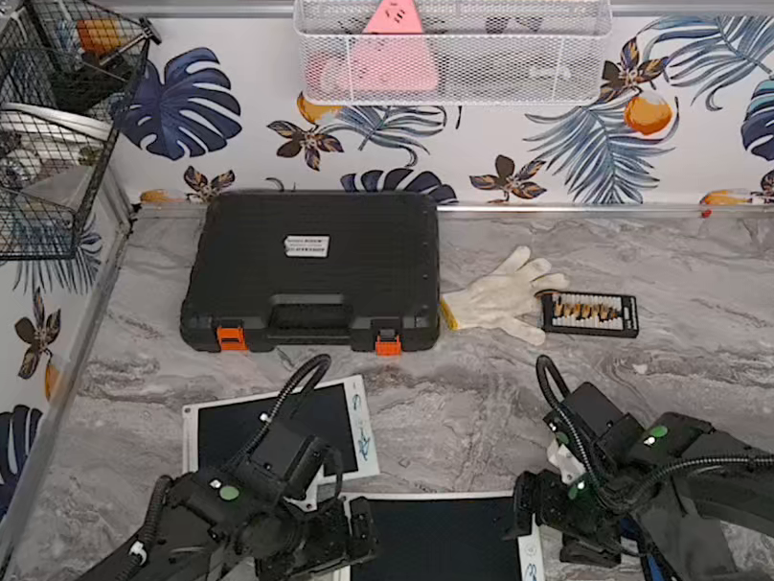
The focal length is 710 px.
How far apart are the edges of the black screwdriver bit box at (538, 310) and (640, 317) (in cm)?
15.2
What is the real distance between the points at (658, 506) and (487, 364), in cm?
44.5
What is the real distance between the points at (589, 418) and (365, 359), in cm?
43.8
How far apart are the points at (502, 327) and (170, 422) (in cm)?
49.4
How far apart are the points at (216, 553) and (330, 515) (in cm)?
20.0
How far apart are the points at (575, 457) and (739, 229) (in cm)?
69.9
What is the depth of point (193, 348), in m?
1.05
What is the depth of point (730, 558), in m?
0.85
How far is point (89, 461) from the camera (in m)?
0.95
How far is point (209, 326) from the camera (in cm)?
100.4
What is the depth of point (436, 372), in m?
1.04
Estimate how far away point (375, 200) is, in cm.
126.3
